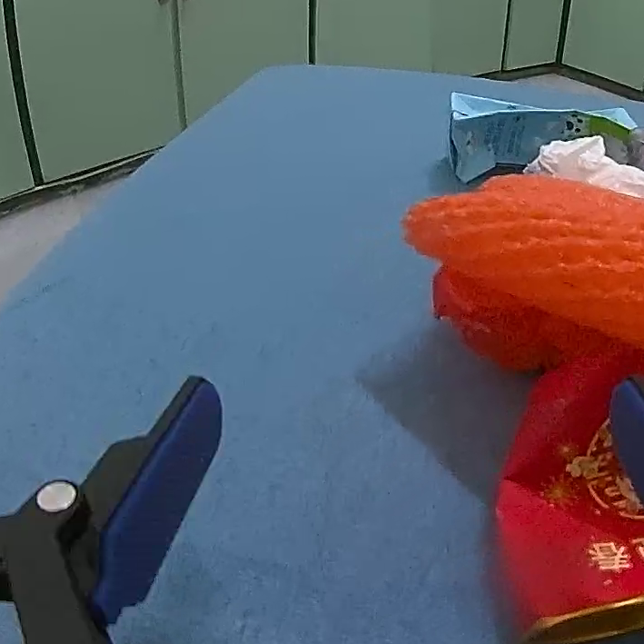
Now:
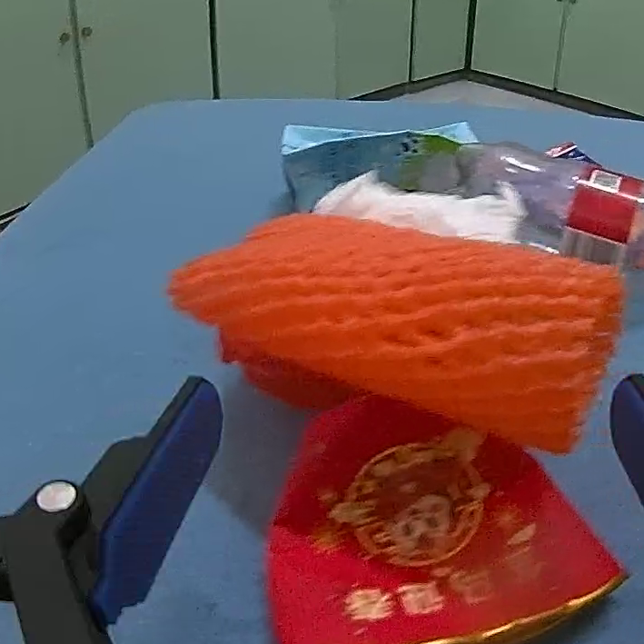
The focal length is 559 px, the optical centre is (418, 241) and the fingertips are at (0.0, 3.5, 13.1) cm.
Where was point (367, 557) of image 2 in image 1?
[599, 511]
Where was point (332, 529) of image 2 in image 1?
[565, 483]
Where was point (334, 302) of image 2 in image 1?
[602, 246]
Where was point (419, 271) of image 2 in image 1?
out of view
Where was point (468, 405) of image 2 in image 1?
out of view
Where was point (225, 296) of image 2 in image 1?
[474, 232]
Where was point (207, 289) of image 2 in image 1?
[451, 224]
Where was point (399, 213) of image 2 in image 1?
[623, 185]
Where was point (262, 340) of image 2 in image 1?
[517, 278]
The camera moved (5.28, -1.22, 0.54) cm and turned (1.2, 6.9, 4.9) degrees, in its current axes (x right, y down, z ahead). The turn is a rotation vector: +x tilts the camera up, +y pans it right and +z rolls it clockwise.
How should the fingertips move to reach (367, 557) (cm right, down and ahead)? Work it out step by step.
Match in image 1: (599, 511)
Lens distortion: too large to triangulate
Depth ≈ 13.2 cm
Right of the camera ≈ -1.4 cm
Down from the camera ≈ 8.5 cm
From the fingertips = (right, down, depth) - fingertips = (-1.4, 8.5, 13.2) - (0.0, 3.5, 13.1) = (-1.4, 5.0, 0.1) cm
If I closed now, would that point be between the fingertips? no
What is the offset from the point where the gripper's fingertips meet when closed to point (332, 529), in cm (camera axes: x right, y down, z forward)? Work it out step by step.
Match in image 1: (565, 483)
Lens distortion: too large to triangulate
Depth ≈ 13.7 cm
Right of the camera ≈ -2.3 cm
Down from the camera ≈ 7.9 cm
From the fingertips = (right, down, depth) - fingertips = (-2.3, 7.9, 13.7) - (0.0, 3.5, 13.1) = (-2.3, 4.4, 0.6) cm
If I closed now, would that point be between the fingertips? no
